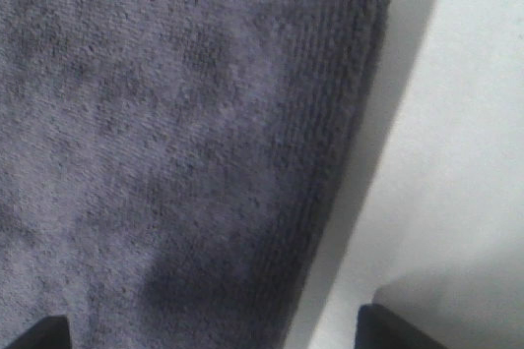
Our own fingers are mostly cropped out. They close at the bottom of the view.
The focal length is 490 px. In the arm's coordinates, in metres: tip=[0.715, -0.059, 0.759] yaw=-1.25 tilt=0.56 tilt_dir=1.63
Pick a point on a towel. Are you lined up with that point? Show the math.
Towel: pixel (151, 197)
Going straight down, the gripper lands at: (227, 332)
Gap right in the image ≈ -0.025 m
Gap up in the image ≈ 0.033 m
Image right, in the arm's axes = (cos(yaw), sin(yaw)) = (cos(-1.25), sin(-1.25)) = (0.315, -0.949)
Image up, in the arm's axes = (-sin(yaw), cos(yaw)) = (0.949, 0.315)
Move = gap right × image right + gap up × image up = -0.025 × (0.315, -0.949) + 0.033 × (0.949, 0.315) = (0.023, 0.034) m
Target = tip + move = (0.715, -0.059) + (0.023, 0.034) = (0.738, -0.025) m
Distance to move = √(0.023² + 0.034²) = 0.041 m
Lined up (within 0.02 m)? 0.041 ≥ 0.02, so no
